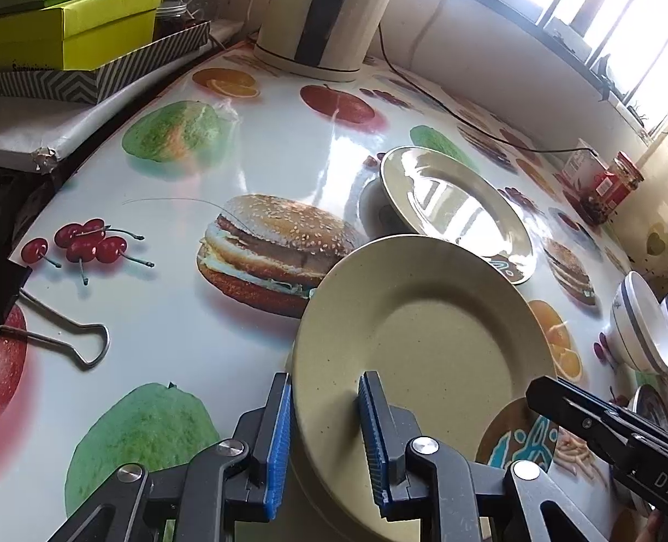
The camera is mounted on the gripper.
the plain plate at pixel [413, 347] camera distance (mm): 146
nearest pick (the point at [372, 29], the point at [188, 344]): point at [188, 344]
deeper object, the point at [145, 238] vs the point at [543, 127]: point at [543, 127]
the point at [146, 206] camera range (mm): 175
